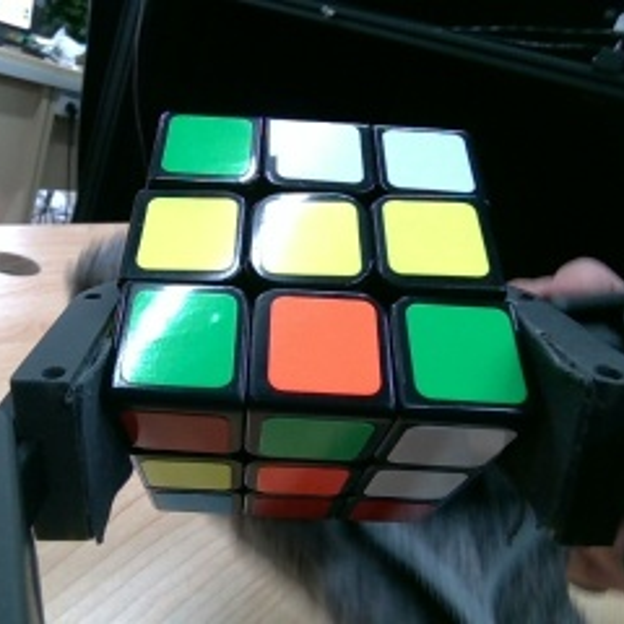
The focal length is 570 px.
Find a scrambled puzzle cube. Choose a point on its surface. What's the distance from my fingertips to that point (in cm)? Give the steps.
Where the fingertips would meet: pixel (293, 321), depth ≈ 11.2 cm
Scrambled puzzle cube: pixel (318, 388), depth ≈ 7.7 cm
Forward = object depth - fingertip depth = 7.7 - 11.2 = -3.5 cm
Right of the fingertips ≈ 0.0 cm
Down from the fingertips ≈ 0.9 cm
Total distance = sqrt(forward^2 + right^2 + down^2) = sqrt((-3.5)^2 + 0.0^2 + 0.9^2) = 3.6 cm
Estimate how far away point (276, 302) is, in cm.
8.5
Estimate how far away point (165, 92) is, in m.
1.464
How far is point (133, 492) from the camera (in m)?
0.272
